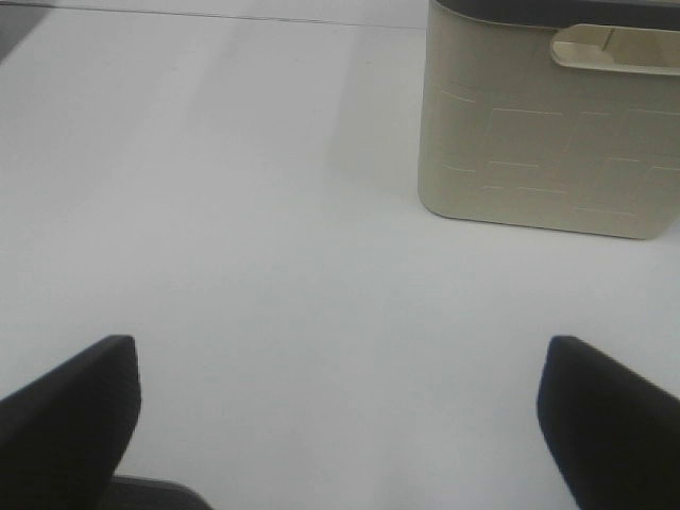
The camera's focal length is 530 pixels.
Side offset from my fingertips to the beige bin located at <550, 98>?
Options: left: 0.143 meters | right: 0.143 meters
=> right: 0.143 meters
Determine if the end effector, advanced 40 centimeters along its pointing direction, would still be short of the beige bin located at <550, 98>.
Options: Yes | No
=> No
